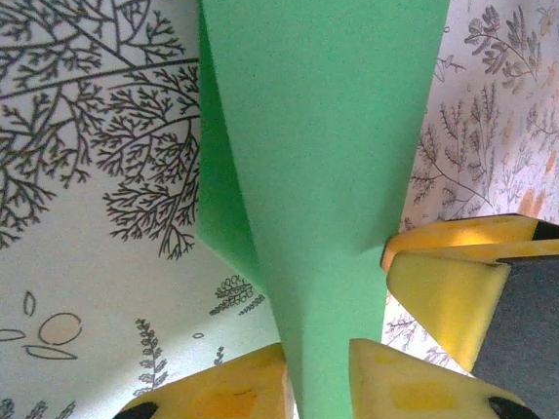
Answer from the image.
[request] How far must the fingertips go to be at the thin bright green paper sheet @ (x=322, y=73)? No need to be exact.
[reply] About 3in
